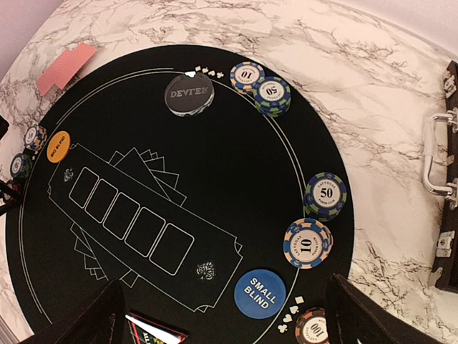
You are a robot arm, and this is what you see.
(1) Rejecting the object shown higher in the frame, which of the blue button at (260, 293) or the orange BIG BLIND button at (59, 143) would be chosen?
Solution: the blue button
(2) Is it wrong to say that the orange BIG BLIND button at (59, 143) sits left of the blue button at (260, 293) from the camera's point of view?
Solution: no
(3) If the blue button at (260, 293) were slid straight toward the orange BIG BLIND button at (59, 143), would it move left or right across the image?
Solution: left
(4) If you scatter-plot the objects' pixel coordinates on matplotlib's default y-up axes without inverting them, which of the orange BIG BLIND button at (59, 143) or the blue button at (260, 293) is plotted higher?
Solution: the blue button
